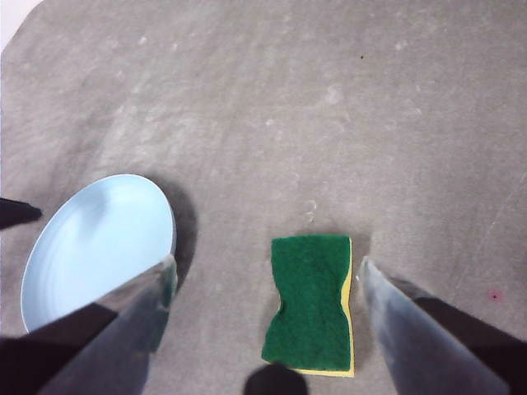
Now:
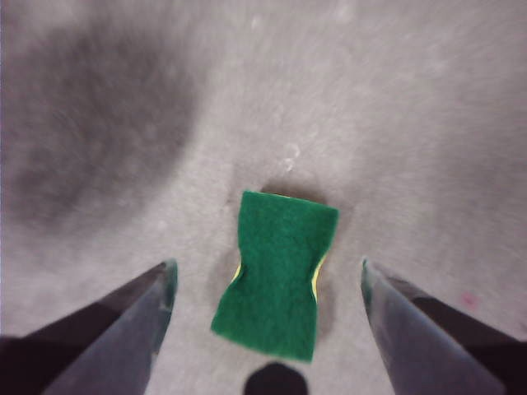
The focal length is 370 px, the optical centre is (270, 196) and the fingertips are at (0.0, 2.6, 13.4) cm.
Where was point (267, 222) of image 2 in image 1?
[292, 258]
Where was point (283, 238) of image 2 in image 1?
[307, 267]
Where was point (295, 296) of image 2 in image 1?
[325, 314]
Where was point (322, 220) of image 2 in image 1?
[336, 247]
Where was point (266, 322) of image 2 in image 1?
[304, 341]
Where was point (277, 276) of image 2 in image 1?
[307, 299]
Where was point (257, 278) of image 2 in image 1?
[293, 307]
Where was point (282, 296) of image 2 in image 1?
[314, 315]
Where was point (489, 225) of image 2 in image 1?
[493, 225]
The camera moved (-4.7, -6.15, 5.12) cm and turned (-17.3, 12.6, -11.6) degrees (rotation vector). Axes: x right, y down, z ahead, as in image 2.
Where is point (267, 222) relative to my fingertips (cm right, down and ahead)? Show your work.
Match in image 1: (292, 258)
Lens distortion: small
With the camera's turn undone = (292, 258) rotated by (17.3, -12.6, 11.6) degrees = (208, 141)
Disparity in y = 141 - 222 = -81 px
Pixels from centre = 141 - 196 = -55 px
Depth = (focal length * move down - pixels from centre * move ahead) / disparity = (370 * (-6.15) - (-55) * 5.12) / (-81) = (-2275.5 - (-281.6)) / (-81) = -1993.9 / (-81) = 24.6 cm
Right of the camera = (x - centre x) * depth / focal length = (267 - 270) * 24.6 / 370 = -0.2 cm
Down from the camera = (y - centre y) * depth / focal length = (222 - 196) * 24.6 / 370 = 1.7 cm
From the fingertips = (right, down, depth) - fingertips = (-0.2, 1.7, 24.6) - (0.0, 2.6, 13.4) = (-0.2, -0.9, 11.2) cm
Between the fingers? no
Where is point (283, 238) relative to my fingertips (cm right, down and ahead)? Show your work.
Match in image 1: (307, 267)
Lens distortion: small
With the camera's turn undone = (307, 267) rotated by (17.3, -12.6, 11.6) degrees = (222, 152)
Disparity in y = 152 - 238 = -86 px
Pixels from centre = 152 - 196 = -44 px
Depth = (focal length * move down - pixels from centre * move ahead) / disparity = (370 * (-6.15) - (-44) * 5.12) / (-86) = (-2275.5 - (-225.28)) / (-86) = -2050.22 / (-86) = 23.8 cm
Right of the camera = (x - centre x) * depth / focal length = (283 - 270) * 23.8 / 370 = 0.8 cm
Down from the camera = (y - centre y) * depth / focal length = (238 - 196) * 23.8 / 370 = 2.7 cm
From the fingertips = (right, down, depth) - fingertips = (0.8, 2.7, 23.8) - (0.0, 2.6, 13.4) = (0.8, 0.1, 10.4) cm
Between the fingers? no
